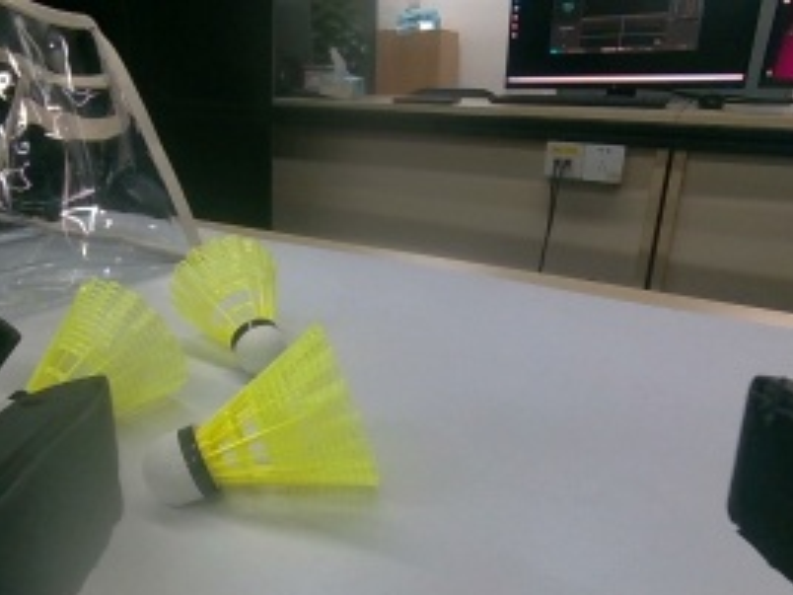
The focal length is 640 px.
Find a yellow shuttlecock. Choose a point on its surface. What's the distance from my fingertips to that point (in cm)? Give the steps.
Where the fingertips would meet: pixel (416, 404), depth ~ 11.2 cm
Yellow shuttlecock: pixel (282, 439), depth ~ 23.2 cm
Ahead = object depth - fingertip depth = 23.2 - 11.2 = 12.0 cm
Right of the fingertips ~ -3.8 cm
Down from the fingertips ~ 2.2 cm
Total distance = sqrt(ahead**2 + right**2 + down**2) = sqrt(12.0**2 + (-3.8)**2 + 2.2**2) = 12.8 cm
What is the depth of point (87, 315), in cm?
28.2
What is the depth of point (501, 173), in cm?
151.6
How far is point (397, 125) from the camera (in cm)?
159.7
